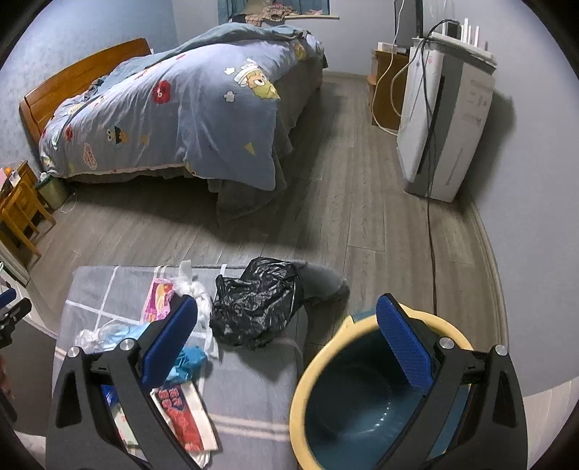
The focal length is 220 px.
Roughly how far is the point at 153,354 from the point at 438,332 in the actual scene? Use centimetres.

31.3

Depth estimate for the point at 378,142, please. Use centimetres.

104.5

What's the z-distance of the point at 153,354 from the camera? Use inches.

2.4

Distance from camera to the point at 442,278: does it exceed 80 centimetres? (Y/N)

N

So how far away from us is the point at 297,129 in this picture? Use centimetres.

116.3

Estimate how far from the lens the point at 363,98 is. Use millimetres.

1614

